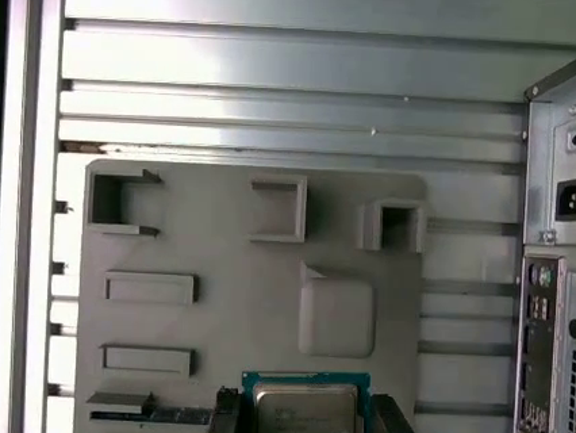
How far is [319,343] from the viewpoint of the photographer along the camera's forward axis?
0.201 meters

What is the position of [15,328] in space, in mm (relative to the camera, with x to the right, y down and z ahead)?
(-178, 73, 342)

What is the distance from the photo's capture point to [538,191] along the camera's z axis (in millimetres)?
341

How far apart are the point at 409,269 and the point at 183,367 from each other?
15.5 centimetres

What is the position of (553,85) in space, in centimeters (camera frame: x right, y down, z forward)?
(15.5, -7.6, 31.7)

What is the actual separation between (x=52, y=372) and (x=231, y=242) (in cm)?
14.6

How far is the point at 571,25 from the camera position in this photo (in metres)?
0.355

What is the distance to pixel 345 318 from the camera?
7.91 inches

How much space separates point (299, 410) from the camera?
0.498ft

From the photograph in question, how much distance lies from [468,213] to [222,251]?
161 mm

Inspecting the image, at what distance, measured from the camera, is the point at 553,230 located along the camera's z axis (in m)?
0.329

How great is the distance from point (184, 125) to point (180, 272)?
9.6cm

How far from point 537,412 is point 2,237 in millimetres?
349

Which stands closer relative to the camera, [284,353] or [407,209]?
[407,209]

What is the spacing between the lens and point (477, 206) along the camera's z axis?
0.351 meters

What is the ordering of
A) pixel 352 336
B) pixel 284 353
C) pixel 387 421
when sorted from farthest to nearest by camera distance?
1. pixel 284 353
2. pixel 352 336
3. pixel 387 421

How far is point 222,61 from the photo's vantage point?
0.352 meters

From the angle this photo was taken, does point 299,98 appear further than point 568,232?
Yes

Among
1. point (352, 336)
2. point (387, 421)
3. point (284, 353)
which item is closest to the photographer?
point (387, 421)

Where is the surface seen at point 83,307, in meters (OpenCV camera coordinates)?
(-0.131, 0.058, 0.338)

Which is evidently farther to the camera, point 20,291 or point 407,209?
point 20,291

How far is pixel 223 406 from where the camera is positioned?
0.141 metres

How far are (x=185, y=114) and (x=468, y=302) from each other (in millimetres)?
221
